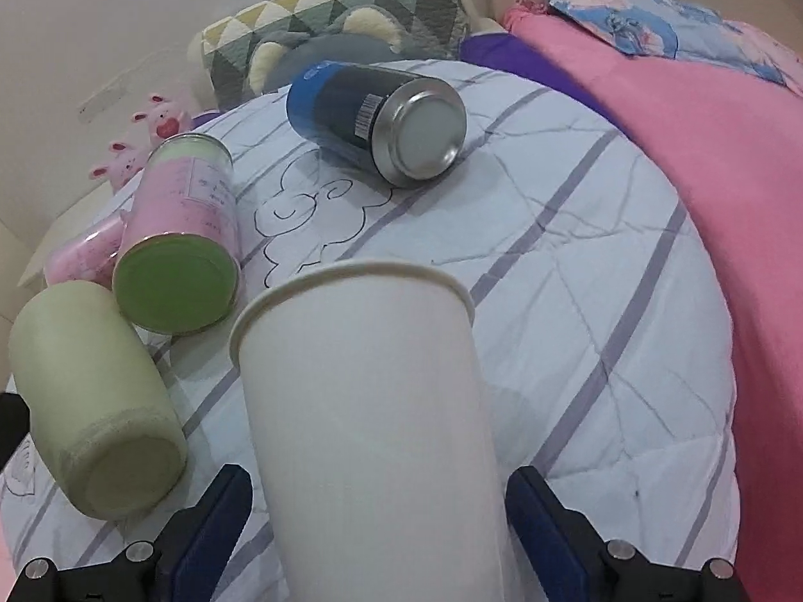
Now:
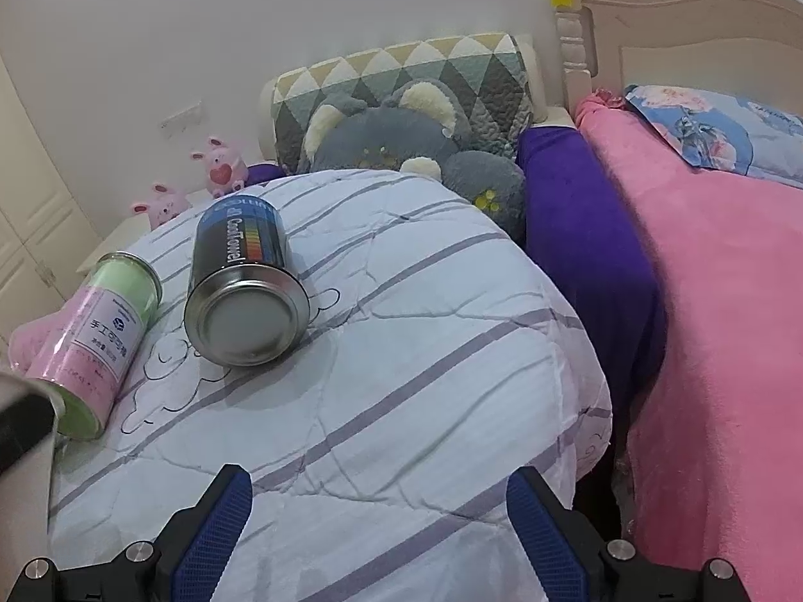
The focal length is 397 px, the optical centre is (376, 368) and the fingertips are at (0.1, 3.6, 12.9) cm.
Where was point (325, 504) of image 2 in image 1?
[583, 245]
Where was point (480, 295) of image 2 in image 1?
[578, 119]
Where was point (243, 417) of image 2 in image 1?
[448, 215]
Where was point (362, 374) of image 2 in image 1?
[536, 167]
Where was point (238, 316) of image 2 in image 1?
[426, 126]
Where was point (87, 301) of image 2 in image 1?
[178, 168]
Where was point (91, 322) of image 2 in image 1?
[199, 181]
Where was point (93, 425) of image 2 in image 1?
[229, 290]
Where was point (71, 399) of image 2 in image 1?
[210, 250]
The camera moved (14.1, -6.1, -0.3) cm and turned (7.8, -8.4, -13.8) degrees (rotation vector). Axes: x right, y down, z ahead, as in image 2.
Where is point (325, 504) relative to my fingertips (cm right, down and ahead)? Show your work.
Same point in image 1: (583, 245)
Lens distortion: too large to triangulate
Depth ≈ 14.4 cm
Right of the camera ≈ -2.0 cm
Down from the camera ≈ 5.2 cm
Offset = (right, down, depth) − fingertips = (-2.0, 5.2, 14.4) − (0.1, 3.6, 12.9) = (-2.1, 1.6, 1.5) cm
Would the fingertips close on that exact spot? no
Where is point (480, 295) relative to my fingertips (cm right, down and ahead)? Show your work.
Same point in image 1: (578, 119)
Lens distortion: too large to triangulate
Depth ≈ 19.6 cm
Right of the camera ≈ 5.3 cm
Down from the camera ≈ -3.7 cm
Offset = (right, down, depth) − fingertips = (5.3, -3.7, 19.6) − (0.1, 3.6, 12.9) = (5.2, -7.3, 6.7) cm
Would the fingertips close on that exact spot? no
